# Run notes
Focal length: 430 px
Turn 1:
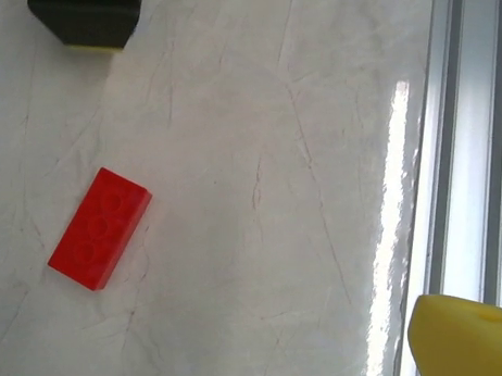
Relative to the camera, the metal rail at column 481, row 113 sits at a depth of 26.3 cm.
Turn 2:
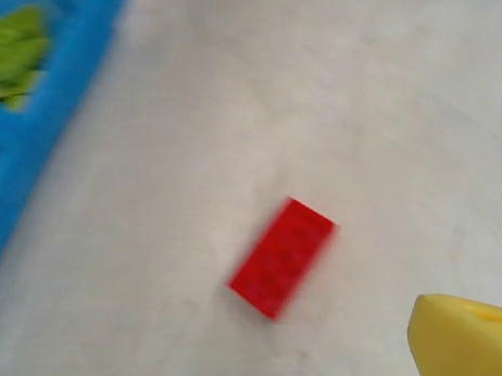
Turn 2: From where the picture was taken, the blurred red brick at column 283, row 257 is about 23.9 cm away.
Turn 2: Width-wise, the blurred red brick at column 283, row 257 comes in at 3.2 cm.
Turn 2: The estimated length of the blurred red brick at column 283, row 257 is 6.4 cm.
